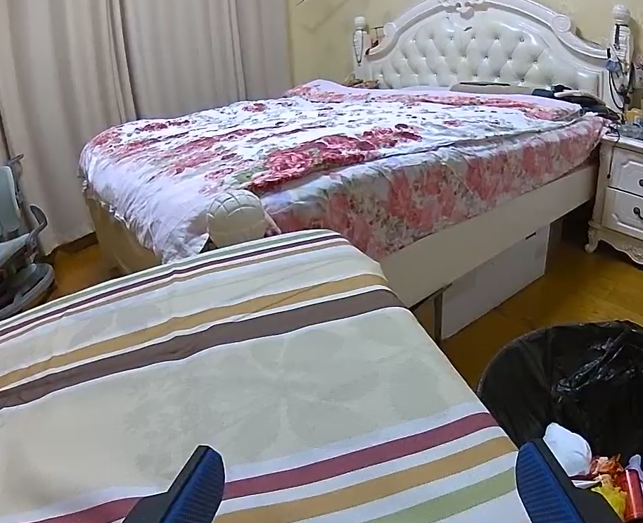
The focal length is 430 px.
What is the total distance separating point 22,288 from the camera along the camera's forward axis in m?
2.02

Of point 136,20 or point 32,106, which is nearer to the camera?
point 32,106

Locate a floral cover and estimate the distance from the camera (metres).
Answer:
(349, 160), 0.830 metres

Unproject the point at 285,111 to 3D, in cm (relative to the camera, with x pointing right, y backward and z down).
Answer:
(-16.8, -182.9, -66.5)

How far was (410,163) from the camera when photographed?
884mm

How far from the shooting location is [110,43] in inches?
90.67

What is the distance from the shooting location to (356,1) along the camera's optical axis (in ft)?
9.11

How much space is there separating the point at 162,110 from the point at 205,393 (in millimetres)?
2861

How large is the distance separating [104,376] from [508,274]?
4.378ft

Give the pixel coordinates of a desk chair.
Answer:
[1, 238]

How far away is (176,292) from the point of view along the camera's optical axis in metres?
0.40

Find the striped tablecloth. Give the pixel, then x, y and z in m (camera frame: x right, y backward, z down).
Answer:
(152, 400), at (-0.113, -0.257, 0.086)

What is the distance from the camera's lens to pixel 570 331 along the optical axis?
0.37 m

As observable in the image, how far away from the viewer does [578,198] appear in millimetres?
1526

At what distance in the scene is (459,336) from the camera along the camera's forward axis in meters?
1.26

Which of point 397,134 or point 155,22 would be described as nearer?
point 397,134

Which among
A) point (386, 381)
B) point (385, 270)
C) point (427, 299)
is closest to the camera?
point (386, 381)

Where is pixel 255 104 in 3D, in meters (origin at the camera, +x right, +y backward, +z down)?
(-0.374, -2.275, -0.877)

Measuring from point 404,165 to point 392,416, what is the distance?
28.52 inches

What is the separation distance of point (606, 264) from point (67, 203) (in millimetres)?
3027
